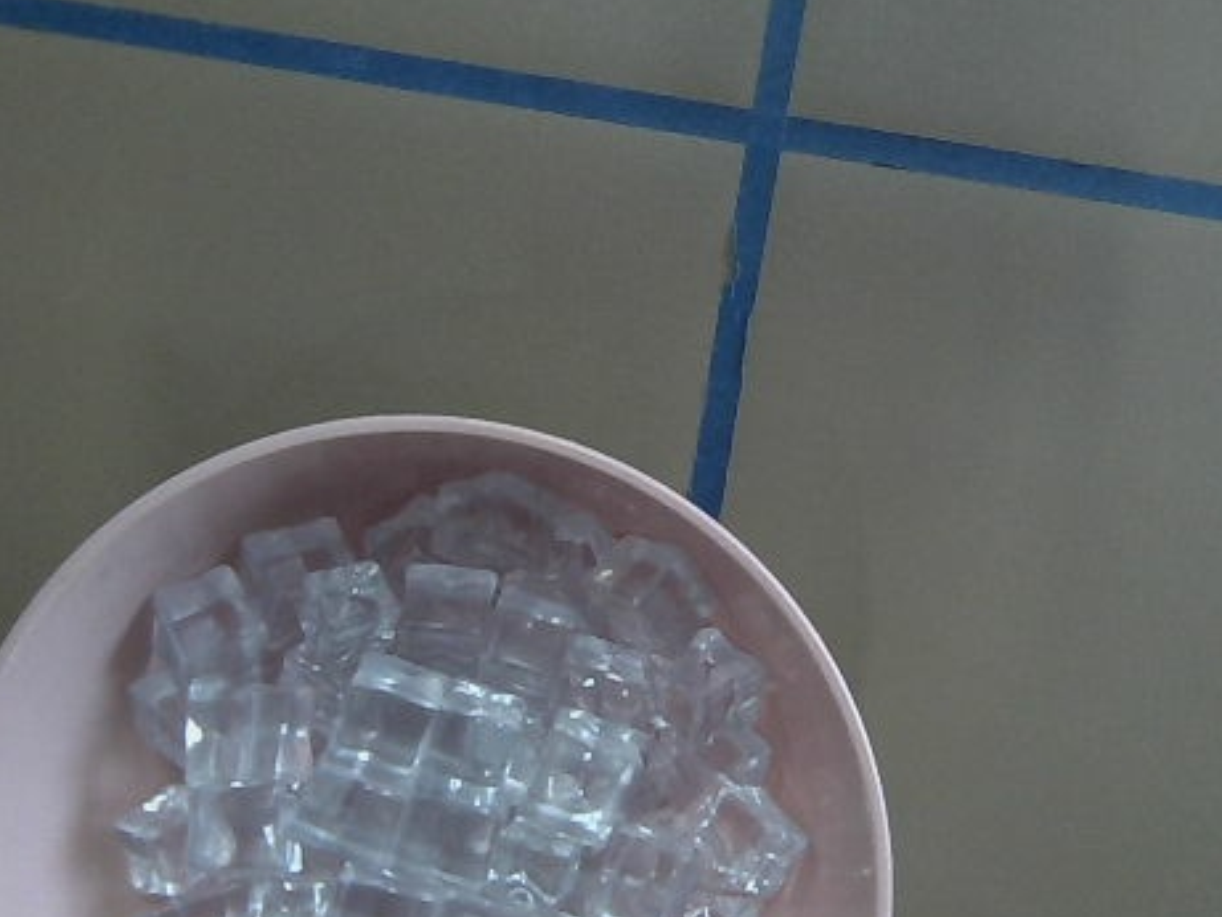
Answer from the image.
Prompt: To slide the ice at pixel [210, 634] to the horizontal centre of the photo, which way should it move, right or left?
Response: Right

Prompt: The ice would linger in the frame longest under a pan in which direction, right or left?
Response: Left

